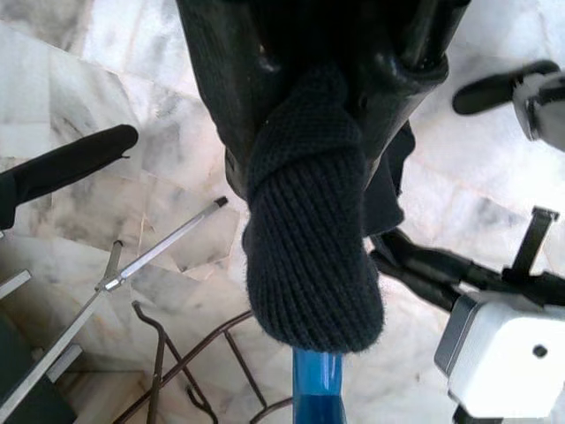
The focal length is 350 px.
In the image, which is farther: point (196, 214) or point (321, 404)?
point (196, 214)

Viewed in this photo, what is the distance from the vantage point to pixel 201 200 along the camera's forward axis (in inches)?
38.65

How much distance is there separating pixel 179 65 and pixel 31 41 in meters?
0.384

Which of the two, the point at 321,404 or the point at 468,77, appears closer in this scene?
the point at 321,404

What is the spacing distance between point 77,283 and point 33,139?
1.637ft

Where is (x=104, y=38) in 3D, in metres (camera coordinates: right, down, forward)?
(-0.429, -0.424, 0.829)

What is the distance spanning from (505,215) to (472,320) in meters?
0.830

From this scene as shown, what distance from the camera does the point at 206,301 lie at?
1142 millimetres

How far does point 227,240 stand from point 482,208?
0.669m

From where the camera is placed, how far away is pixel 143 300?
1.190m

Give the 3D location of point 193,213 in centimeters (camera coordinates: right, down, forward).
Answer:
(-26.0, -1.0, 100.3)

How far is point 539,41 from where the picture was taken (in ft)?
2.173

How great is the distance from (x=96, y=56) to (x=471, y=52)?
2.775 feet

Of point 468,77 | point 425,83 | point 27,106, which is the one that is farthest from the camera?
point 27,106

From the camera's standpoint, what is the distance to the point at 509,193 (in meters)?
0.803

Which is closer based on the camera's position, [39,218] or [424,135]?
[424,135]

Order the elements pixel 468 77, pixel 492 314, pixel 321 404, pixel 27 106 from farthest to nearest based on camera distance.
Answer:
1. pixel 27 106
2. pixel 468 77
3. pixel 492 314
4. pixel 321 404

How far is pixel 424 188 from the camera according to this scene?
2.776 ft

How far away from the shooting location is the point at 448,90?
73.2 cm

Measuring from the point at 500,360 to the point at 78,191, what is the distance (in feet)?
3.760

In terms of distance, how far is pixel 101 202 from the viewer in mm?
1041

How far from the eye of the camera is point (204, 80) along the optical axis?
0.212 feet

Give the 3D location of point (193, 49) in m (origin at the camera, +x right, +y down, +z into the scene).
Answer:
(-0.016, -0.030, 0.063)
